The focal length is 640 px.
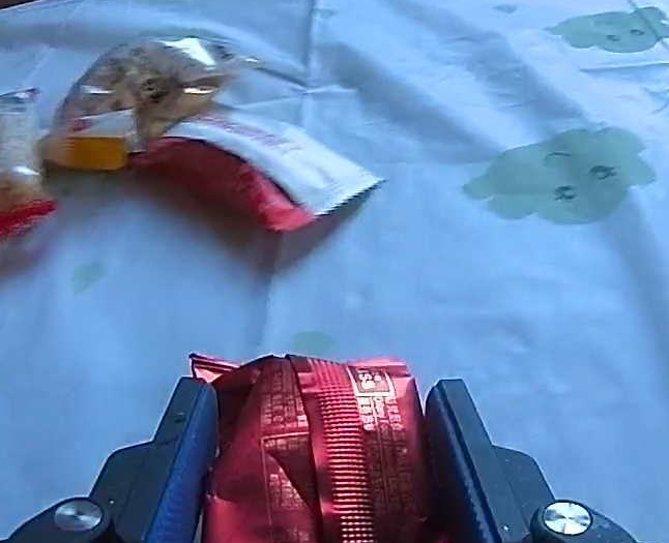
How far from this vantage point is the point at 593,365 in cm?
14.5

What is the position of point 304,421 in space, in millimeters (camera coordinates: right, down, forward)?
(-5, 26, 109)

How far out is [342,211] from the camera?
0.654ft

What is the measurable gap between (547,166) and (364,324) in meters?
0.087

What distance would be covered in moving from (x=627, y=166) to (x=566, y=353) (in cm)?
8.1

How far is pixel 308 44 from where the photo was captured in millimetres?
285

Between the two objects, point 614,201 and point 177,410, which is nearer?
point 177,410

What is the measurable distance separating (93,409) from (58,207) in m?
0.099

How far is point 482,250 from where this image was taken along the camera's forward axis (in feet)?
0.589

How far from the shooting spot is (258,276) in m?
0.184

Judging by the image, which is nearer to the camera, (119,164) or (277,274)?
(277,274)

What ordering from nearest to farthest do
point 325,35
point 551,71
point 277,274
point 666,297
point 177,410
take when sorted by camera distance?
point 177,410 < point 666,297 < point 277,274 < point 551,71 < point 325,35

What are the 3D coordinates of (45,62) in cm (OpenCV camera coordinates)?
(-16.7, -11.9, 32.6)

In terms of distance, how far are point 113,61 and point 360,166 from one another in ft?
0.343

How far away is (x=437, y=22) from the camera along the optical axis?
0.935 feet

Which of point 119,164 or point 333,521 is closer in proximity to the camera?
point 333,521

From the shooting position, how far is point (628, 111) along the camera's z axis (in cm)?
21.6

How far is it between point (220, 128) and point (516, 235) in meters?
0.107

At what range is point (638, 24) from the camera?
0.263 m

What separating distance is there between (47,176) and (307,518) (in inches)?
7.67

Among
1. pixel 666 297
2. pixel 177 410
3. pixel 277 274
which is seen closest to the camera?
pixel 177 410

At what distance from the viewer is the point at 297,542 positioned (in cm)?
9.8

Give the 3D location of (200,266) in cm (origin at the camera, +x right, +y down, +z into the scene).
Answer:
(-4.1, -0.1, 19.1)
